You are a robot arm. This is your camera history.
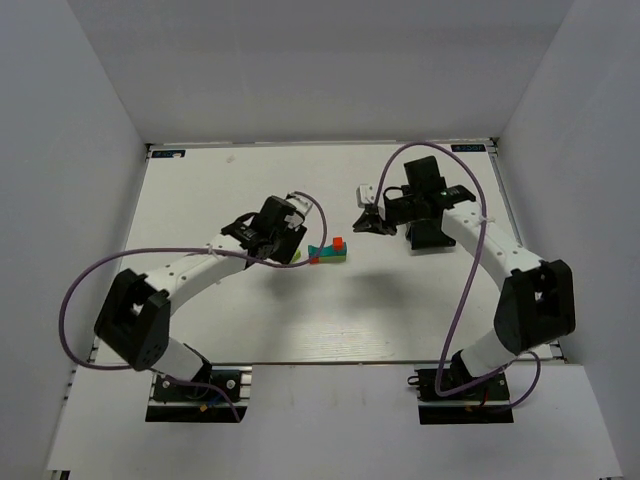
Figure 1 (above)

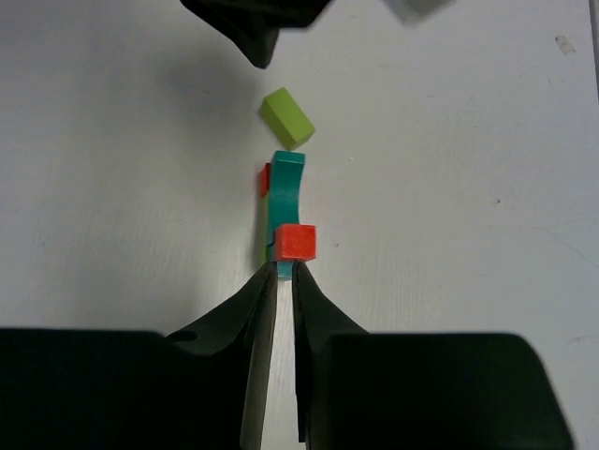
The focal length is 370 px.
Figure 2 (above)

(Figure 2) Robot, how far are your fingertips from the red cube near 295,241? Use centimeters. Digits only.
10.9

